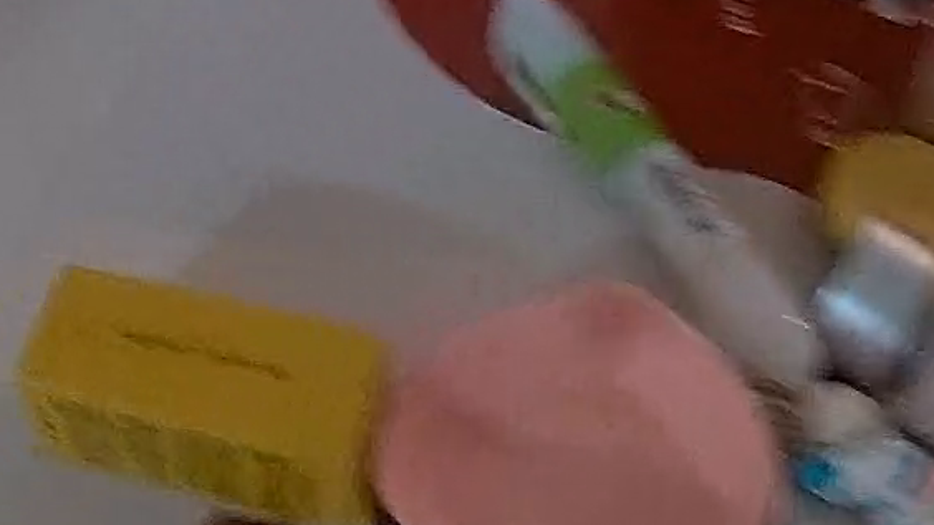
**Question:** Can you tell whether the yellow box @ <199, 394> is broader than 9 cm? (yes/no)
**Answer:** no

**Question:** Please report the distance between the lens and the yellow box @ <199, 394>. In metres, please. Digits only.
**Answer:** 0.22

